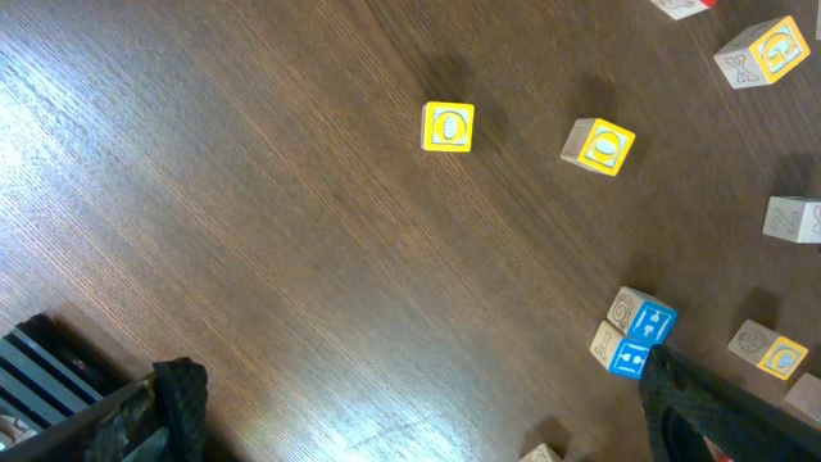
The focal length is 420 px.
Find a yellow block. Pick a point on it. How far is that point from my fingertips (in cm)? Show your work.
Where the fingertips would meet: pixel (406, 380), depth ≈ 9.5 cm
Yellow block: pixel (785, 354), depth ≈ 32.3 cm
Forward = object depth - fingertip depth = 32.3 - 9.5 = 22.8 cm
Right of the fingertips ≈ 29.5 cm
Down from the fingertips ≈ 6.2 cm
Total distance = √(forward² + right² + down²) = √(22.8² + 29.5² + 6.2²) = 37.8 cm
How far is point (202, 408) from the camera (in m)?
0.088
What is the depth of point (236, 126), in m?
0.289
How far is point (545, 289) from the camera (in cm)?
33.0
